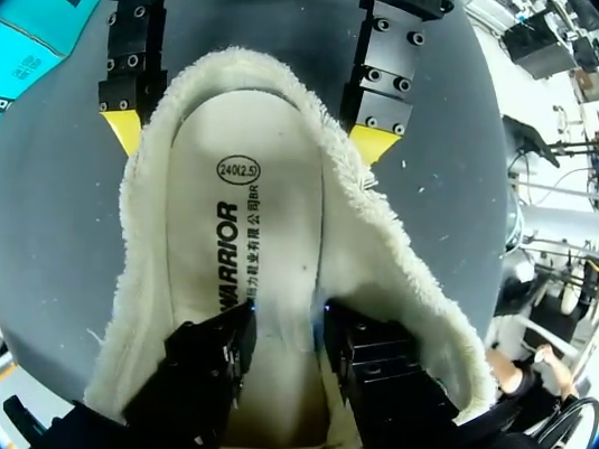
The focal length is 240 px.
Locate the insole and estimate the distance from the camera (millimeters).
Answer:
(249, 272), 98 millimeters

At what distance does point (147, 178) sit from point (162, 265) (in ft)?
0.124

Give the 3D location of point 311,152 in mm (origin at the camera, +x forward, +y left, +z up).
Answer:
(87, -5, 27)

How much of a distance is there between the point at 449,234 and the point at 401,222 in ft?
0.136

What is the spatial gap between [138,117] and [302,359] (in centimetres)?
12.4

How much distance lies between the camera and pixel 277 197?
9.2 centimetres

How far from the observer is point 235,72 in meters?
0.074

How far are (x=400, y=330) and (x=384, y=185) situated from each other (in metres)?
0.078

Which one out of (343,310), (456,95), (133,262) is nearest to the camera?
(133,262)

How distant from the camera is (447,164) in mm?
127

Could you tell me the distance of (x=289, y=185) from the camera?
0.092m

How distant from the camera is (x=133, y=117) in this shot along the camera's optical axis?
0.203 ft

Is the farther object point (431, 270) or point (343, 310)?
point (431, 270)

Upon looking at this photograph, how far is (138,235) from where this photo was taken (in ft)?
0.219

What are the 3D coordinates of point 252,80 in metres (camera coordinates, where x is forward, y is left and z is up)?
(0.080, 0.018, 0.057)

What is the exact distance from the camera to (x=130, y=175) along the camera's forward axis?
6.4 centimetres

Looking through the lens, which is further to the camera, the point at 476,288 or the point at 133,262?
the point at 476,288

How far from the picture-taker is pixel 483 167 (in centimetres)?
13.2
